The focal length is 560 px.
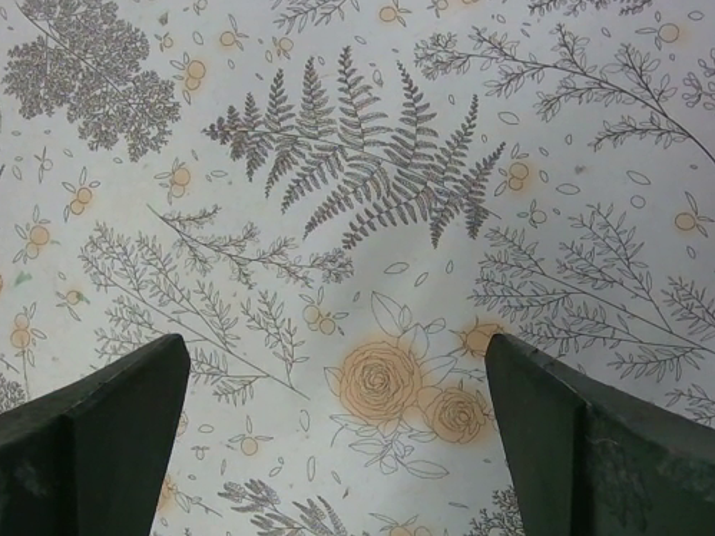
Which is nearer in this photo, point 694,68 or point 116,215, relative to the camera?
point 694,68

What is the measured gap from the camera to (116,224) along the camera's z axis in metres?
0.31

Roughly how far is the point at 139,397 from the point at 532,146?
225 mm

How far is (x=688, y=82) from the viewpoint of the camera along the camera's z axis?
0.27 metres

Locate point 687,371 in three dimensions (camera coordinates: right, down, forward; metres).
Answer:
(0.151, 0.048, 0.259)

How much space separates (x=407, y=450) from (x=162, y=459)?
171 mm

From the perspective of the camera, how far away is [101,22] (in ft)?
1.05

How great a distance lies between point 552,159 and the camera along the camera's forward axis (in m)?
0.28

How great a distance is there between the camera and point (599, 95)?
27.3 cm

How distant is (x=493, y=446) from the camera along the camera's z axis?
0.27 m

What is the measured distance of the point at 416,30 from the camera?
0.29m

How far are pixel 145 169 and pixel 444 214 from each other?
167 mm

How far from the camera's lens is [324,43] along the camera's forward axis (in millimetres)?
297

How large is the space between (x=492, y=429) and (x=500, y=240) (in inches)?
3.61

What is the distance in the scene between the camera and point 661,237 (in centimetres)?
26.4

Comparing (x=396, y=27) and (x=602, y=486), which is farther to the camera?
(x=396, y=27)

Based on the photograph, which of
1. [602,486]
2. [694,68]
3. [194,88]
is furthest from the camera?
[194,88]

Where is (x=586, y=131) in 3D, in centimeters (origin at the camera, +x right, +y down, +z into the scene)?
(11.0, -6.6, 27.3)

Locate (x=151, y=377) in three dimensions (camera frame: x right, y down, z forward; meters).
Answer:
(-0.045, 0.024, 0.121)

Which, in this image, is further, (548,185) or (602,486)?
(548,185)

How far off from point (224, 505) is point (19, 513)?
24.1 centimetres

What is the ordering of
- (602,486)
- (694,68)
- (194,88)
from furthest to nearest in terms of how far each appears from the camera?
(194,88), (694,68), (602,486)

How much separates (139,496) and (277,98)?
232mm
